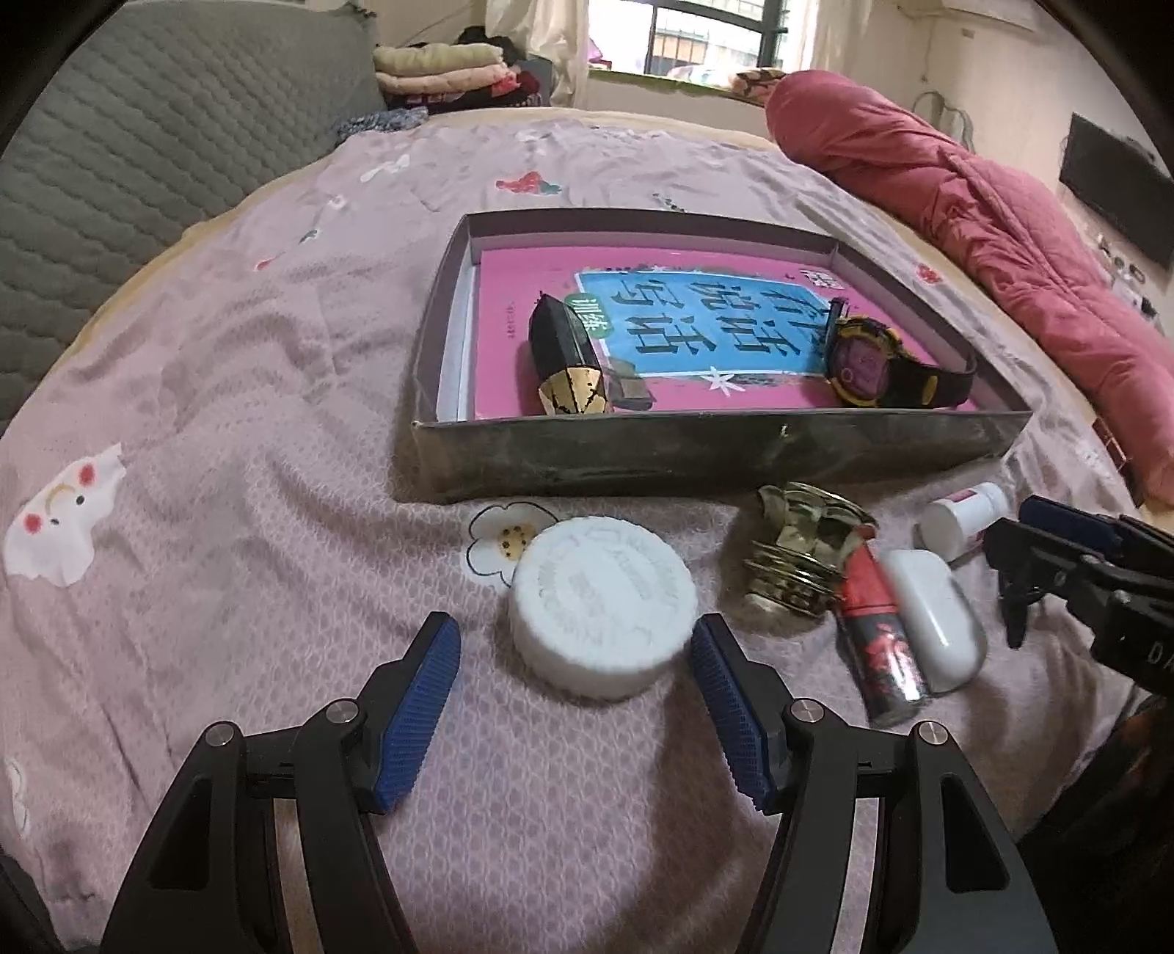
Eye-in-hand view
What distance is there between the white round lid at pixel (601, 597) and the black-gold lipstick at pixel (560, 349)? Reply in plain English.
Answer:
It's about 9.1 centimetres.
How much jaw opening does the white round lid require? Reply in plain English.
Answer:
I'd put it at 4.7 centimetres.
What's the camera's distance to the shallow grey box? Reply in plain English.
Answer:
The camera is 13.2 centimetres from the shallow grey box.
